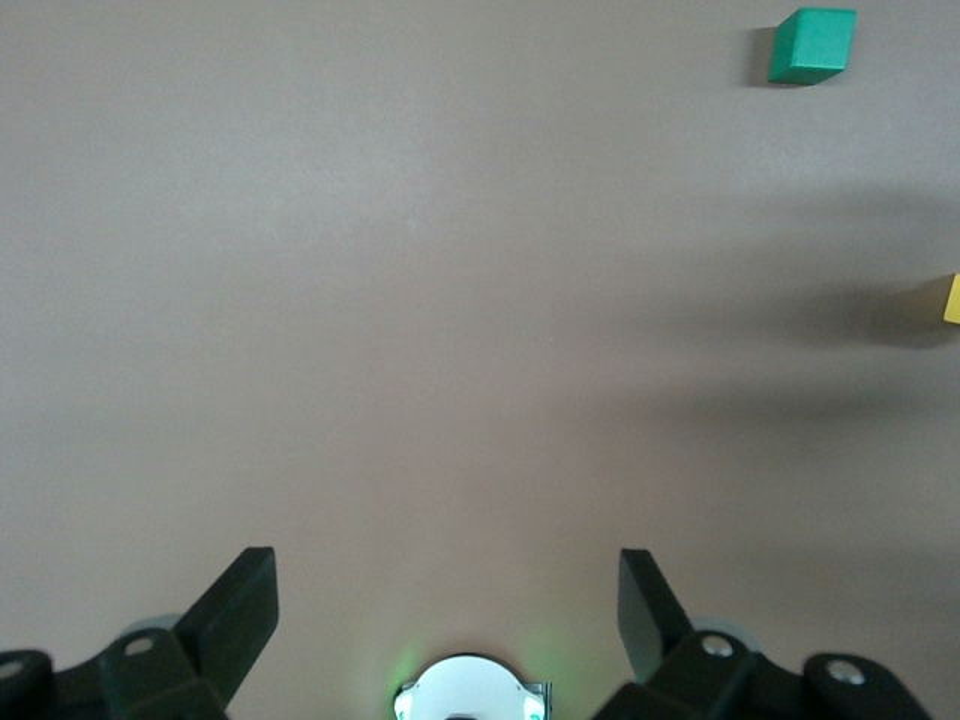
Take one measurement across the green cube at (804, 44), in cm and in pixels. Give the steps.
True size: about 6.3 cm
Edge pixels: (776, 39), (848, 52)
Apparent size = sqrt((848 - 776)^2 + (52 - 39)^2) = 73 px
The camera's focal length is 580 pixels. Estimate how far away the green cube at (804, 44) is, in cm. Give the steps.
Distance from the camera = focal length * true size / apparent size = 580 * 6.3 / 73 = 50.1 cm
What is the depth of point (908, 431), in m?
0.63
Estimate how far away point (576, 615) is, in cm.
70.7
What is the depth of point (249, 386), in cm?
66.8
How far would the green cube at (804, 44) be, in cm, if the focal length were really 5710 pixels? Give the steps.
Distance from the camera = focal length * true size / apparent size = 5710 * 6.3 / 73 = 492.8 cm
